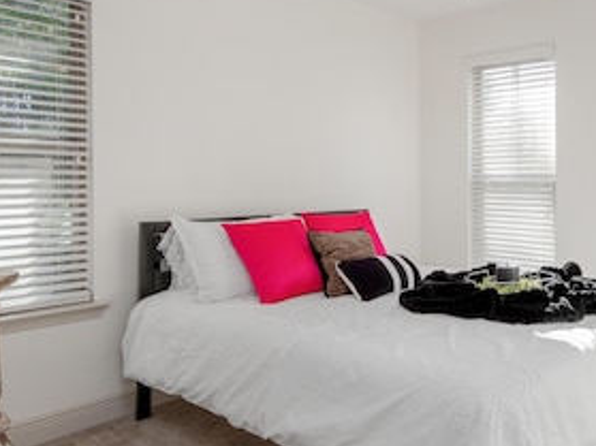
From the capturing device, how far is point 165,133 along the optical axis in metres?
3.54

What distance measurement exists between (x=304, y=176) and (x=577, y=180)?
197cm

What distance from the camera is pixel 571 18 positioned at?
3.71m

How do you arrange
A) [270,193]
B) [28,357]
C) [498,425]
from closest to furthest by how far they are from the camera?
[498,425] < [28,357] < [270,193]

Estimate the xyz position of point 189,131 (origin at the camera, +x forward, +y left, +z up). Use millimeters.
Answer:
(3628, 599, 557)

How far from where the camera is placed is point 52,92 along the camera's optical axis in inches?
126

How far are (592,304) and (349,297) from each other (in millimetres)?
1212

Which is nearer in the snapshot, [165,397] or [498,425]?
[498,425]

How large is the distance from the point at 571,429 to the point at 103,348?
2.50m

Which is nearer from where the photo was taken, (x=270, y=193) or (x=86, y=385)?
(x=86, y=385)

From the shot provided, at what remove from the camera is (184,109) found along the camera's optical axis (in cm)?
360

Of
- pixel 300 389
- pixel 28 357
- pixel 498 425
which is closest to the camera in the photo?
pixel 498 425

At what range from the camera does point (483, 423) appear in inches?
63.3

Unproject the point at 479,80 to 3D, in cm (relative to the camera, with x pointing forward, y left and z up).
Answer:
(445, -150, 118)

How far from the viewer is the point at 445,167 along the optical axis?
4737mm

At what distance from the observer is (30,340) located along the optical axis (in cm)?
323

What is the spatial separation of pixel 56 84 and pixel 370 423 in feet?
7.67

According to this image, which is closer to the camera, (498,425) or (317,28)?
(498,425)

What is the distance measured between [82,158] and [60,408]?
1.26m

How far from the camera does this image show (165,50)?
3.52 m

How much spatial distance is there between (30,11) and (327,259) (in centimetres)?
189

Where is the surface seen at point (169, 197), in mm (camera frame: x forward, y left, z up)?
(3583, 687, 161)

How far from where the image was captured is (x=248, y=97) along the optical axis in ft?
12.7
